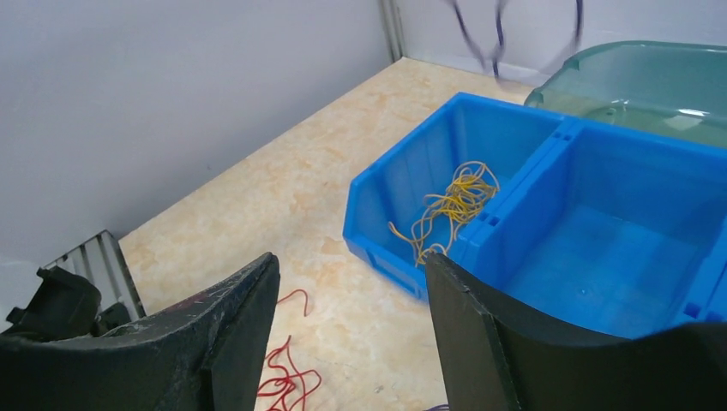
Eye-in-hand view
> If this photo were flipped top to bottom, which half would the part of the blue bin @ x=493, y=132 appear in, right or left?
right
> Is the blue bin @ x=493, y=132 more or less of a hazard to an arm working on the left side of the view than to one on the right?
less
